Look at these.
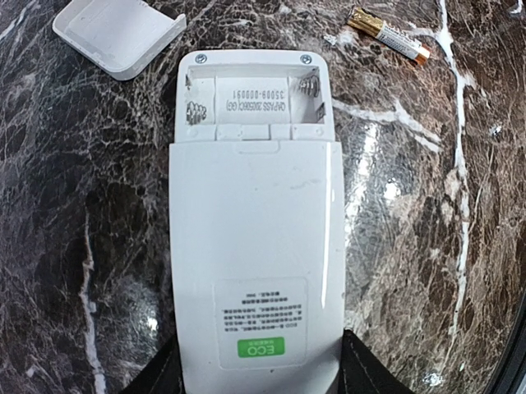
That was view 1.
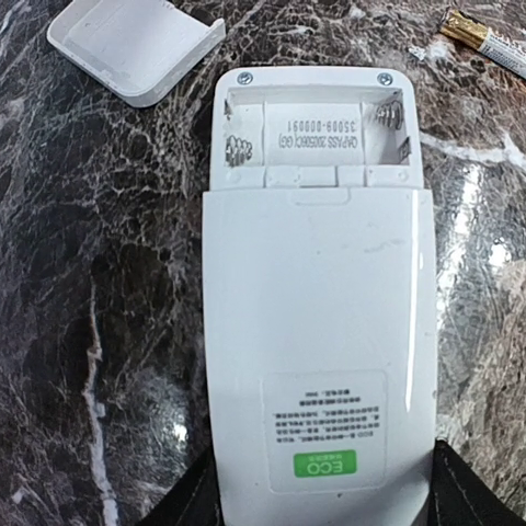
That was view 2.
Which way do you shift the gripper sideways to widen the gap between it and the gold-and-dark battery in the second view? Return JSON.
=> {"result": "left"}
